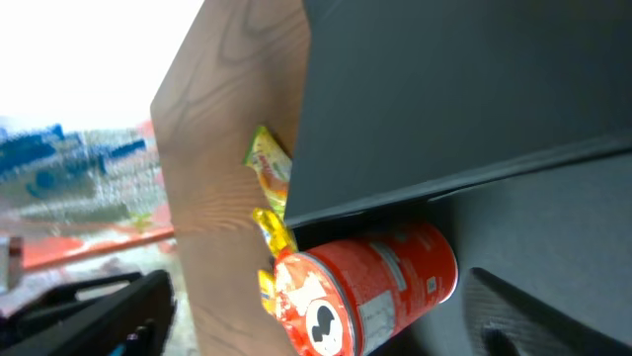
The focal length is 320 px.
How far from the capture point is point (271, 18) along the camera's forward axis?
0.344 metres

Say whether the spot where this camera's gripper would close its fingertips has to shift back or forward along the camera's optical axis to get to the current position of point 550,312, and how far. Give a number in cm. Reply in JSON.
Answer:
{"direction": "back", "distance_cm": 2.9}

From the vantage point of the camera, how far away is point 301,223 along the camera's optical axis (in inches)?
8.53

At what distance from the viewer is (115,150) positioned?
39.75 inches

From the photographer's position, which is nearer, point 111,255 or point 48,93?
point 48,93

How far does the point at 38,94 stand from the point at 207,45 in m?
0.579

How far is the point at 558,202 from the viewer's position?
0.163 metres

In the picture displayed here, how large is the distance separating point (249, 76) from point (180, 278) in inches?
35.80

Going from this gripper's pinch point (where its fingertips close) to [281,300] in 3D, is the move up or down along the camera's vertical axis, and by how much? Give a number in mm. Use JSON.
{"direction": "down", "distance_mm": 44}

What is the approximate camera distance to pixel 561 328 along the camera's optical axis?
0.061 meters

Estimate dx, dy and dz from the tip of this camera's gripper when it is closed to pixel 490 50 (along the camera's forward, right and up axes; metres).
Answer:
(0.020, 0.064, 0.080)

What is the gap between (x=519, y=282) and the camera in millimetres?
184

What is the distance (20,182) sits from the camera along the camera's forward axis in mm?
876

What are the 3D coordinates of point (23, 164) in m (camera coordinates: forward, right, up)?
(0.882, -0.806, 0.033)

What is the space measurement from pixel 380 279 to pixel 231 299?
1.591ft

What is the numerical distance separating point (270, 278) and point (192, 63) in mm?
396

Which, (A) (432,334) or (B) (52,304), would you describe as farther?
(B) (52,304)

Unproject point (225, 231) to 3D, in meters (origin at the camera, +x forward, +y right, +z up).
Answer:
(0.555, -0.151, -0.096)

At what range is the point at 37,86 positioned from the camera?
728mm

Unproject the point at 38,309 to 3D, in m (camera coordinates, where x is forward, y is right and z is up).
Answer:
(0.262, -0.227, -0.109)

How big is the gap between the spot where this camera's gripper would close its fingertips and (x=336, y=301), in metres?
0.074

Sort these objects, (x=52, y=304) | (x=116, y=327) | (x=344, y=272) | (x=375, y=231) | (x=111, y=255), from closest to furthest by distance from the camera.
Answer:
(x=116, y=327) < (x=344, y=272) < (x=375, y=231) < (x=52, y=304) < (x=111, y=255)

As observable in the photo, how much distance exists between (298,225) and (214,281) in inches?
19.95

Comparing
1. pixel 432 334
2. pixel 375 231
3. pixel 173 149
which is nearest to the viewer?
pixel 375 231

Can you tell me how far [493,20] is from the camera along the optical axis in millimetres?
113

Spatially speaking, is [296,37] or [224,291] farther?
[224,291]

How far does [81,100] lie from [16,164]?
260mm
